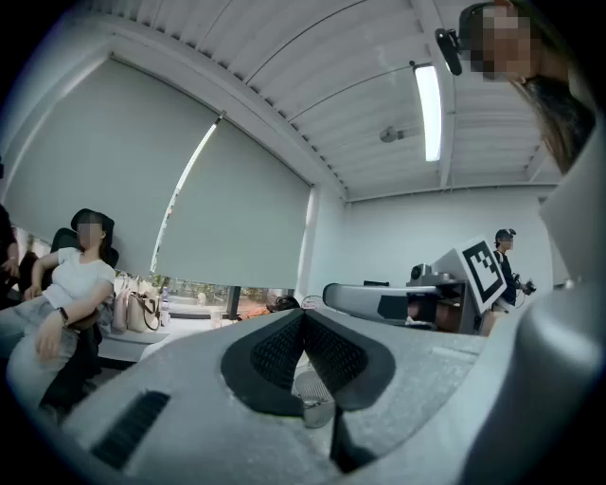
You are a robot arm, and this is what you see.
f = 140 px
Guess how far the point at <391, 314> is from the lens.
0.11 m
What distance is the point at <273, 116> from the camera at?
1.47 m
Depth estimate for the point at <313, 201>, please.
2.46 m
